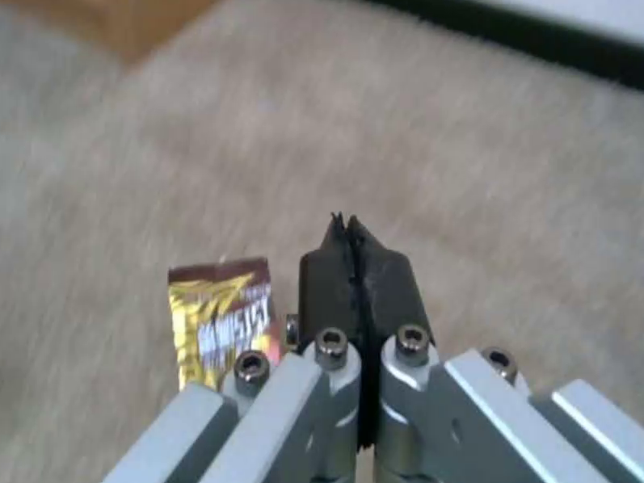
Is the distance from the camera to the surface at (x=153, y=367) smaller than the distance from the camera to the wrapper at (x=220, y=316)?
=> No.
